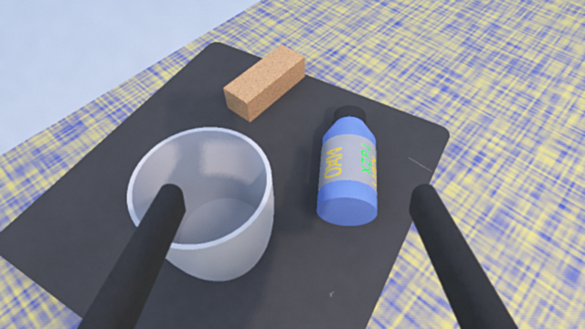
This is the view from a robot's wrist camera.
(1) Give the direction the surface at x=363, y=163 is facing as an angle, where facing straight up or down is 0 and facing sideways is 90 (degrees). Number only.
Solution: 26
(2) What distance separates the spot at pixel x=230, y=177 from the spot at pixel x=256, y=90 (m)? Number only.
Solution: 0.104
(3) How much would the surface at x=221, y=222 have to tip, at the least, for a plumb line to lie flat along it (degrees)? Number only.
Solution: 90
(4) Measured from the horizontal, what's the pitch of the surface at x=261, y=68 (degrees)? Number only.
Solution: 0
